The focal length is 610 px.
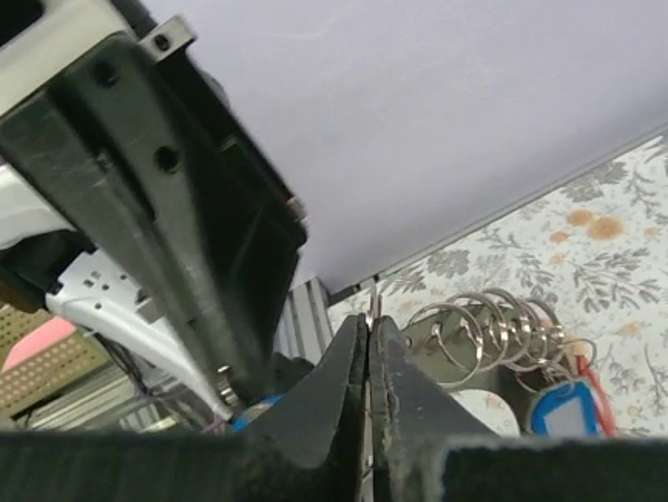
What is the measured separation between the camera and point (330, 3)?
0.69 m

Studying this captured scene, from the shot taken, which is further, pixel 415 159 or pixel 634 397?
pixel 415 159

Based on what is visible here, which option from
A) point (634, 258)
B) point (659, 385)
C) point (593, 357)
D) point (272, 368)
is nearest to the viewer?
point (272, 368)

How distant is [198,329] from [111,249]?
0.04 meters

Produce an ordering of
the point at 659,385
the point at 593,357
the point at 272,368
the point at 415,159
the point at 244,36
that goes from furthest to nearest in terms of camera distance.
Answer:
the point at 415,159, the point at 244,36, the point at 593,357, the point at 659,385, the point at 272,368

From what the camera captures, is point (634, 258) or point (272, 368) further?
point (634, 258)

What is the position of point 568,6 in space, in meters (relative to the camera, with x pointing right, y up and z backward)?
(0.293, 0.305, -0.734)

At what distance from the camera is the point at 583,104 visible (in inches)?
31.92

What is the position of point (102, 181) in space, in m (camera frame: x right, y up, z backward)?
(-0.073, 0.022, -0.195)

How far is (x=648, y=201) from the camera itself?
700 millimetres

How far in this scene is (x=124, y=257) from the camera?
0.19 m

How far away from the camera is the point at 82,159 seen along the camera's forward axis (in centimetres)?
19.6

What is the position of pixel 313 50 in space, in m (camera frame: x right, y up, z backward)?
(-0.023, 0.237, -0.718)

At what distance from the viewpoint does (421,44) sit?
73.3cm

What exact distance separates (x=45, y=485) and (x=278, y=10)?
0.71m

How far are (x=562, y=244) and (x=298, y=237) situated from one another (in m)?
0.56

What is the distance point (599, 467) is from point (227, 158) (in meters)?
0.20

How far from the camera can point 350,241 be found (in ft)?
2.88

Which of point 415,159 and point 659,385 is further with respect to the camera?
point 415,159

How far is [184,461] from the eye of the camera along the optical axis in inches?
1.35

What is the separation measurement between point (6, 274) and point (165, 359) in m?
0.15

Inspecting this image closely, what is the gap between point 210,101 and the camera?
0.23 metres

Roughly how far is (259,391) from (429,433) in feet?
0.34
